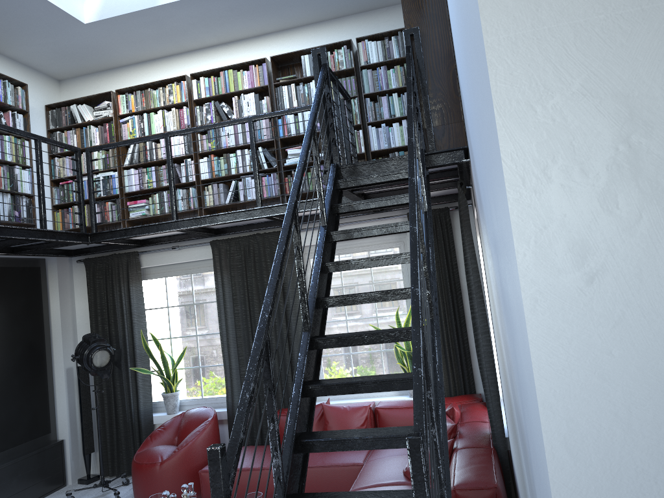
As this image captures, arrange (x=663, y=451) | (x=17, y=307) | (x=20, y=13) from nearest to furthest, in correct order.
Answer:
1. (x=663, y=451)
2. (x=20, y=13)
3. (x=17, y=307)

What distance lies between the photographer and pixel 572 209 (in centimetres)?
101

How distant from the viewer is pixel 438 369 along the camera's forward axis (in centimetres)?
229

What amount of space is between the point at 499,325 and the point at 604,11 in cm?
167

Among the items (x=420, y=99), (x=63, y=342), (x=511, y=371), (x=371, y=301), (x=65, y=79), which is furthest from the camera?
(x=65, y=79)

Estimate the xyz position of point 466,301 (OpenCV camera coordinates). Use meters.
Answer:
(1.29, 0.72, 5.51)

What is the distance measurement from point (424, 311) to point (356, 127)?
3.67 m

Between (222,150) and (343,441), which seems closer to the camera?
(343,441)

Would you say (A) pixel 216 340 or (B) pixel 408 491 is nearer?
(B) pixel 408 491

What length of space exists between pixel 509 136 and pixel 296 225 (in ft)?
5.56

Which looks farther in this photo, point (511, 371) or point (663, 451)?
point (511, 371)

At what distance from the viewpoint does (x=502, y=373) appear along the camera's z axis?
3.15 meters

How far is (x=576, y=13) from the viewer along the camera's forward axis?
3.39ft

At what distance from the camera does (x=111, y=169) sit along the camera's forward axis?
20.4 feet

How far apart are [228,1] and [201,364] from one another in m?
3.75

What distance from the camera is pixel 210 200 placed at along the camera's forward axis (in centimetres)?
594

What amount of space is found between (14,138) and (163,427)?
10.5 ft

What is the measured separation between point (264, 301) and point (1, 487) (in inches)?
184

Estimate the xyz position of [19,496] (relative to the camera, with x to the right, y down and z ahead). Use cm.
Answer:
(-297, 257, 546)

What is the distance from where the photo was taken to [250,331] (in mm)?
5867

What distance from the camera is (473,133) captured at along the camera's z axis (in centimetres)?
238

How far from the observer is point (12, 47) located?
5836mm

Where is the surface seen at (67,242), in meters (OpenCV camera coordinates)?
(-2.39, 0.15, 5.18)
